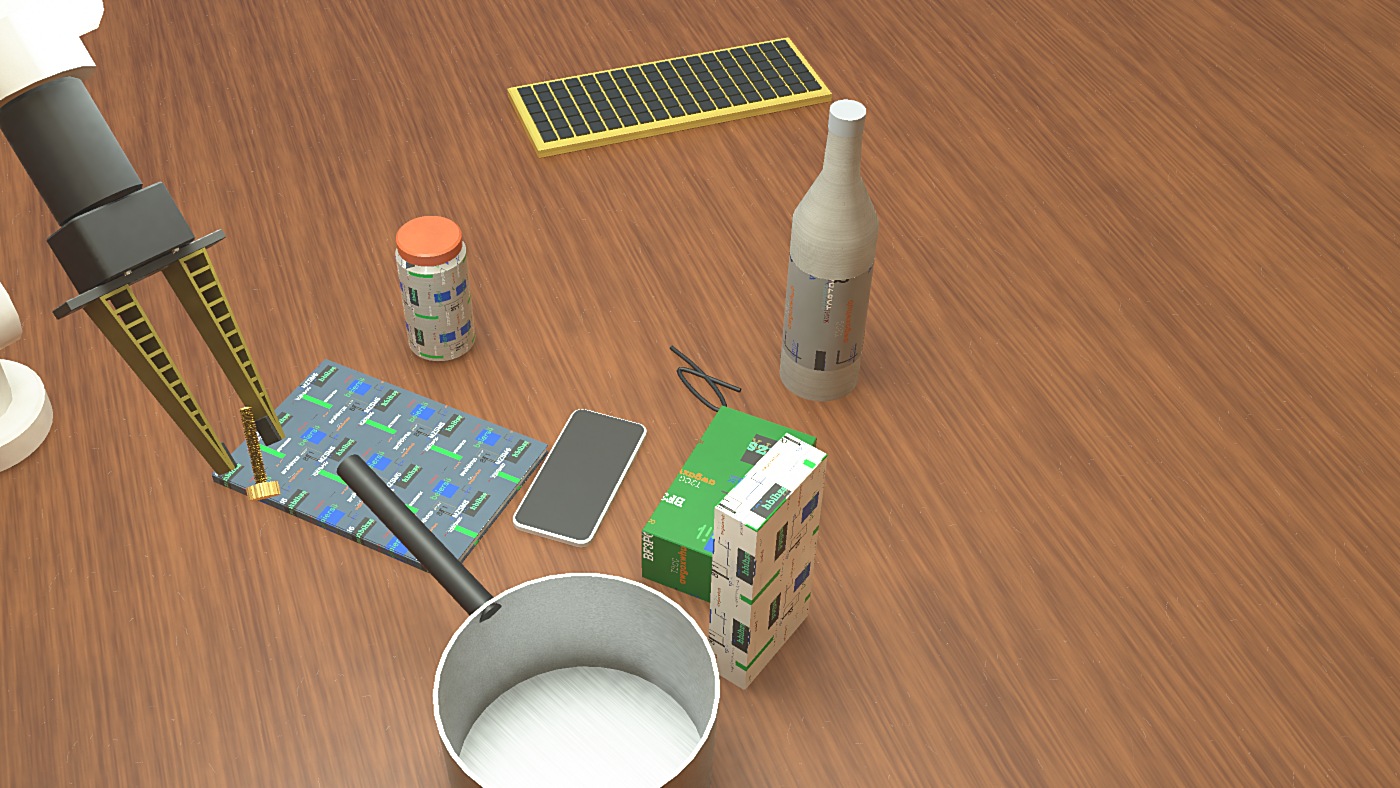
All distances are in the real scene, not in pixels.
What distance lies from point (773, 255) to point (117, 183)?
2.721 feet

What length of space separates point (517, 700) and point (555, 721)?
3.6 centimetres

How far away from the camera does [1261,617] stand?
1.264 meters

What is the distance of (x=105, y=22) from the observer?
73.97 inches

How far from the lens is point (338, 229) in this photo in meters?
1.600

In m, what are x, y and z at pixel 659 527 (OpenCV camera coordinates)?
(-0.033, 0.109, 1.238)

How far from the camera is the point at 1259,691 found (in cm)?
121.1

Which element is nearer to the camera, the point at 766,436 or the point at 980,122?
the point at 766,436

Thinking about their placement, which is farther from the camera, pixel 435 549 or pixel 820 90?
pixel 820 90

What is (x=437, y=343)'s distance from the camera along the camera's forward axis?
1436 millimetres

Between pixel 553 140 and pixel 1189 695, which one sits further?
pixel 553 140

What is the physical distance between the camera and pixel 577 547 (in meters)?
1.300

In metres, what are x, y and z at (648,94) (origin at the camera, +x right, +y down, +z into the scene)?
(-0.060, -0.348, 1.765)

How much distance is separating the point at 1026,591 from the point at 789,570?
239 mm

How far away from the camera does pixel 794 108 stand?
1.780m

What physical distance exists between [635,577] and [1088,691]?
379 mm

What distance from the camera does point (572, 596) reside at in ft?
3.766
